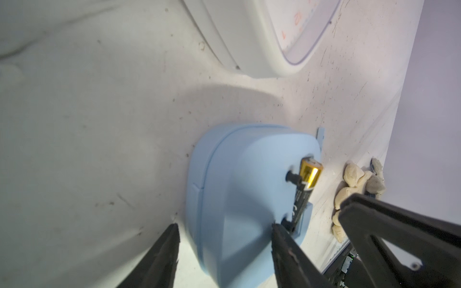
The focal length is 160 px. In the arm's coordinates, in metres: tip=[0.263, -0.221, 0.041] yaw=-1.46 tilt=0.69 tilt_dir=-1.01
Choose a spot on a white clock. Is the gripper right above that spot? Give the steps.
White clock: pixel (263, 36)
Going straight down, the gripper lands at: (227, 233)
Gap right in the image: about 0.004 m
Gap up in the image: about 0.094 m
Image right, in the arm's axes = (cos(yaw), sin(yaw)) = (cos(-1.46), sin(-1.46)) = (0.111, -0.994)
Image up, in the arm's axes = (-sin(yaw), cos(yaw)) = (0.994, 0.111)
Move = gap right * image right + gap up * image up = 0.004 * (0.111, -0.994) + 0.094 * (0.994, 0.111) = (0.094, 0.006) m
Goal = tip + move = (0.263, -0.221) + (0.094, 0.006) = (0.357, -0.215) m
Length of the move = sqrt(0.094^2 + 0.006^2) = 0.094 m
Lined up (within 0.02 m)? 0.094 >= 0.02, so no
